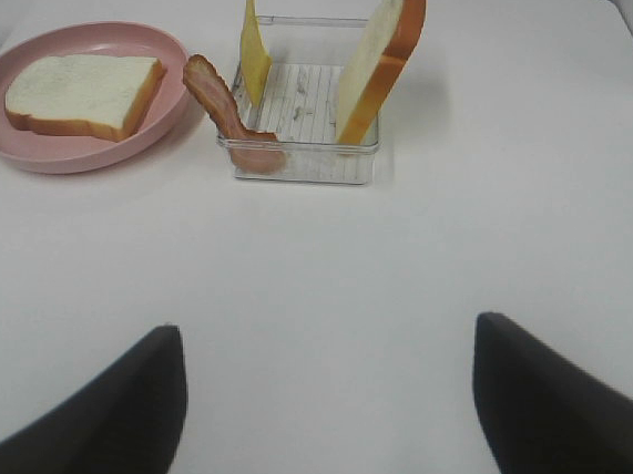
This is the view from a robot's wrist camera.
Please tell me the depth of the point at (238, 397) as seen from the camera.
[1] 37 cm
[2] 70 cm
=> [1]
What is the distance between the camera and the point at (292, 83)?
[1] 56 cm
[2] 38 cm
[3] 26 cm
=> [1]
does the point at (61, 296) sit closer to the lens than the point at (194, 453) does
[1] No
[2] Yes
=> [1]
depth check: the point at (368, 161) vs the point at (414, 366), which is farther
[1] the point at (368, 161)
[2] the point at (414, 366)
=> [1]
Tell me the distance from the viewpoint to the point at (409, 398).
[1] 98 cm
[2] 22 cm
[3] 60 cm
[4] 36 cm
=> [4]
